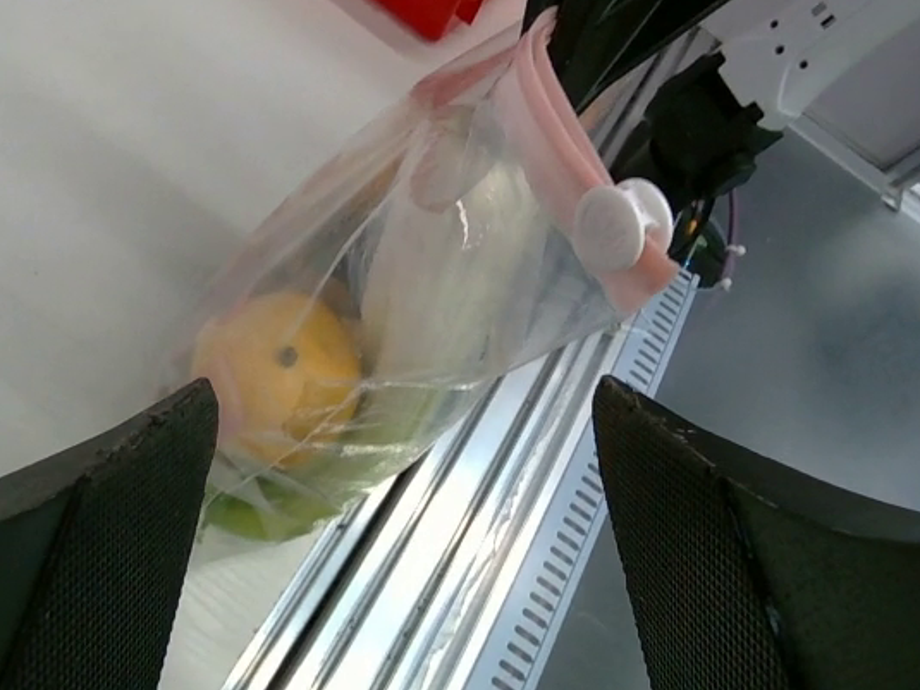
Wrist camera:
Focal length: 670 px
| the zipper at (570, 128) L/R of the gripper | right |
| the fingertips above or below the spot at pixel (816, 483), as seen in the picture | above |
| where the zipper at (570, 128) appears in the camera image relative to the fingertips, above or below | above |
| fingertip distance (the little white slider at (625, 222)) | 6.0cm |
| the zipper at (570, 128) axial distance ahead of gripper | 2.9cm |
